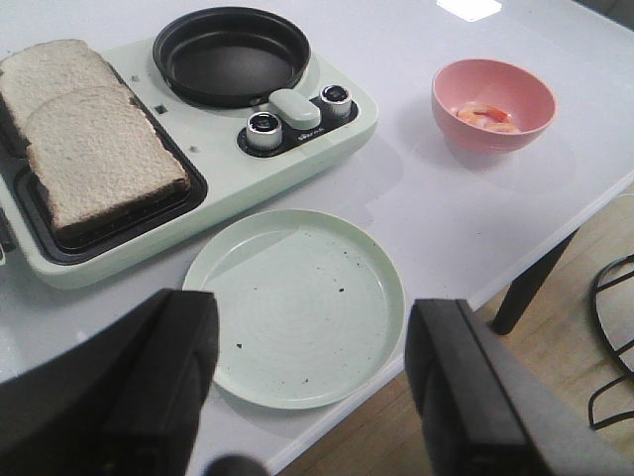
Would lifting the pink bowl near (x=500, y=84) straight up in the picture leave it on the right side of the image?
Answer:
yes
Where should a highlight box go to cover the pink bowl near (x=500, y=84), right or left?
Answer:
right
